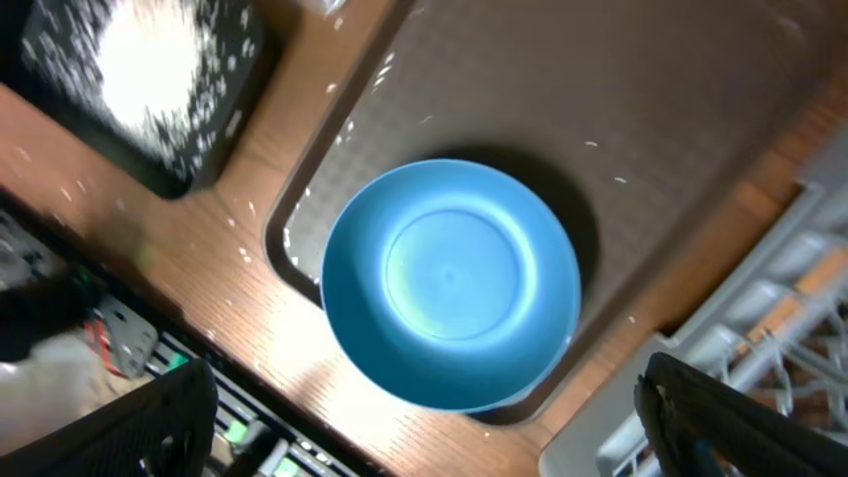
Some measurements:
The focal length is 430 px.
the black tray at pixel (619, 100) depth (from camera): 33.5 cm
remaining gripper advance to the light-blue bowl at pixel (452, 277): 25.7 cm
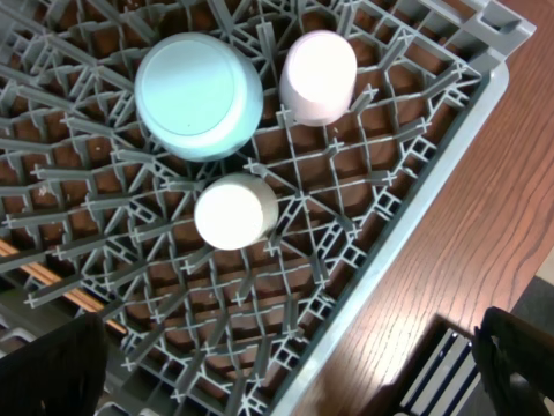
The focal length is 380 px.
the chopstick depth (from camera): 41.3 cm
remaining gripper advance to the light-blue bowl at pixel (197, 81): 26.1 cm
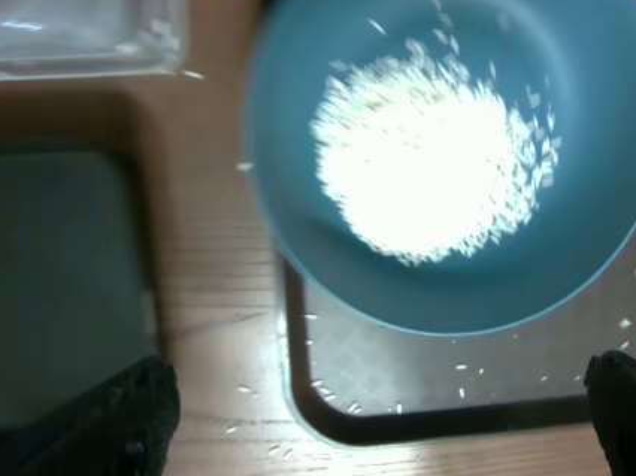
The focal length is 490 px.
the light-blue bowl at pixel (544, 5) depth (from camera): 25.3 cm
